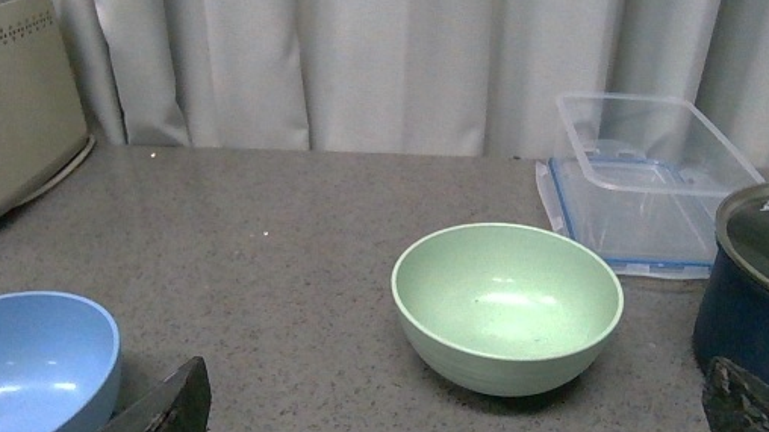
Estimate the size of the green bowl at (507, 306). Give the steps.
True size ≈ 12.8 cm
Edges: (393, 294), (615, 325)
Size in the image = sqrt((615 - 393)^2 + (325 - 294)^2) = 224 px
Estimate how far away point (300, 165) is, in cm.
65.3
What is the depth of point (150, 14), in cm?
61.1
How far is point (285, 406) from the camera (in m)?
0.353
